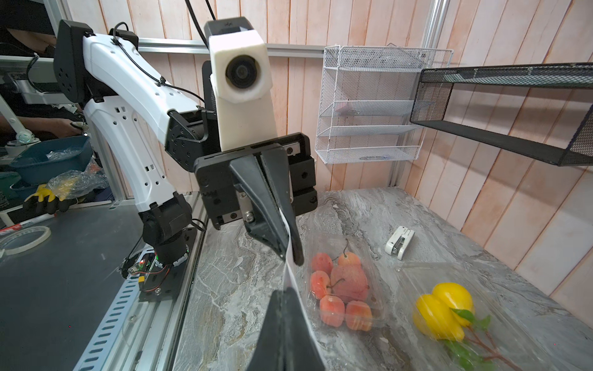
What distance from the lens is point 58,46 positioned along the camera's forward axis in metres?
0.315

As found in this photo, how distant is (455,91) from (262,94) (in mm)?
723

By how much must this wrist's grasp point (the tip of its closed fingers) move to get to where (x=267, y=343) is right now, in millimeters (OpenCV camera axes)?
(-6, -3, -29)

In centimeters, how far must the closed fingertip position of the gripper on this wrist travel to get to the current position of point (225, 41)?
13.4

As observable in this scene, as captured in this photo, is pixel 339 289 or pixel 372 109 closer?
pixel 339 289

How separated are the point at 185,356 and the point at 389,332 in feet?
1.096

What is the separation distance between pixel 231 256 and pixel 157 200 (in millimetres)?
203

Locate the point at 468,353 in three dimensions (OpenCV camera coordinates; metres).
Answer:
(0.283, 0.244, 0.319)

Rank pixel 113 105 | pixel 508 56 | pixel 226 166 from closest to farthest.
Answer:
1. pixel 226 166
2. pixel 113 105
3. pixel 508 56

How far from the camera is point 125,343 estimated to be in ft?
1.103

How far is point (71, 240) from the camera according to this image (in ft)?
1.758

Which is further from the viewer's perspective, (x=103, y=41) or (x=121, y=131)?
(x=121, y=131)

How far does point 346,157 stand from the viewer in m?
0.683

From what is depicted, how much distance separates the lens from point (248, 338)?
34.3cm

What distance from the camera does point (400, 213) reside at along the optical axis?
0.661m

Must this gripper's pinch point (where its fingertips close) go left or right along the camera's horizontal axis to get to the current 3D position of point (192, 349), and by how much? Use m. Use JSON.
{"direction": "left", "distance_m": 0.146}

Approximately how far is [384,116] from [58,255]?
3.110 ft

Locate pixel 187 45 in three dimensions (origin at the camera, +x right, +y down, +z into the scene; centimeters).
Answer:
(-26.7, -35.4, 57.5)

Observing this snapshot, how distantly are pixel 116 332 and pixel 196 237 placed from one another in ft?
0.752

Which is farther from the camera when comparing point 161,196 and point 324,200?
point 324,200

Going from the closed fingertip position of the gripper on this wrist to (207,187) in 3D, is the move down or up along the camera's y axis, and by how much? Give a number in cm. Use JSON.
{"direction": "up", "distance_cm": 4.7}

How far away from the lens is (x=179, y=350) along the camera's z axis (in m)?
0.328

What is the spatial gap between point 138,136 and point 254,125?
0.321m

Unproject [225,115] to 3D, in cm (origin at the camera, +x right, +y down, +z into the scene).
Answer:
(-4.5, -4.8, 15.8)

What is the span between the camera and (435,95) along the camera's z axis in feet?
1.946

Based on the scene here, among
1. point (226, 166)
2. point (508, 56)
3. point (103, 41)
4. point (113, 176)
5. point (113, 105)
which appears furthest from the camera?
point (113, 176)

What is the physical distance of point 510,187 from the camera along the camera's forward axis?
499mm
